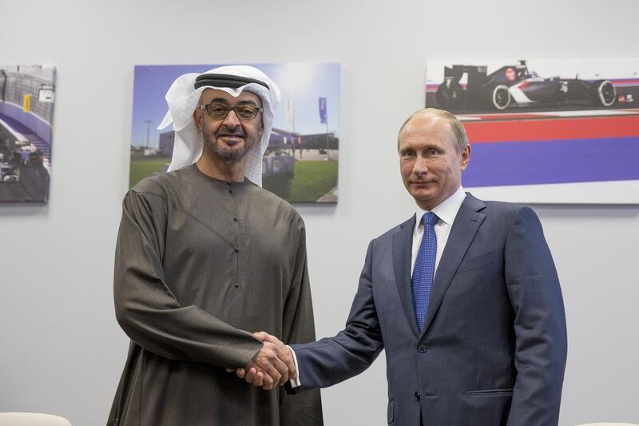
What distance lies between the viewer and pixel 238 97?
2.48 meters

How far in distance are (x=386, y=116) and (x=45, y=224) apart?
6.08 feet

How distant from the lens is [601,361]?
3393 millimetres

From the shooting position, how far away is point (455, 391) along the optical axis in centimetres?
203

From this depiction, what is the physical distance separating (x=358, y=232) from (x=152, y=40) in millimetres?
1490

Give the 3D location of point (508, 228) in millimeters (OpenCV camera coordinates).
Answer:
(545, 46, 2104)

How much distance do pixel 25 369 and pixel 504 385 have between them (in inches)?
105

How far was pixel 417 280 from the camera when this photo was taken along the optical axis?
2203 millimetres

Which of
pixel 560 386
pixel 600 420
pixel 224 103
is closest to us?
pixel 560 386

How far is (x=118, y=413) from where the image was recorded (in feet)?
7.59

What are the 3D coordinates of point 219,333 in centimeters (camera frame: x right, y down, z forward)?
(-30, 36, 219)

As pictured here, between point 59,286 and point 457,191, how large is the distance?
92.5 inches

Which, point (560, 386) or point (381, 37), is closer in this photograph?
point (560, 386)

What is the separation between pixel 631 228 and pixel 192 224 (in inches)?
85.2

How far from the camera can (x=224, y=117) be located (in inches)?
97.3

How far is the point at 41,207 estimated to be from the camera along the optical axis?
380 cm

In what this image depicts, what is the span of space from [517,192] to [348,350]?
4.65ft

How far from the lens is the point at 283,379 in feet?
7.53

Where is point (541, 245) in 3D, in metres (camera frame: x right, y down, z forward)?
(0.63, 0.09, 2.06)

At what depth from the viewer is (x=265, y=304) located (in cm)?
238

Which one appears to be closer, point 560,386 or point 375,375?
point 560,386

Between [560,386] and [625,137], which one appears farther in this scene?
[625,137]

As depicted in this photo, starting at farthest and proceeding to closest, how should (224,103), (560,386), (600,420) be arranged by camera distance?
(600,420), (224,103), (560,386)
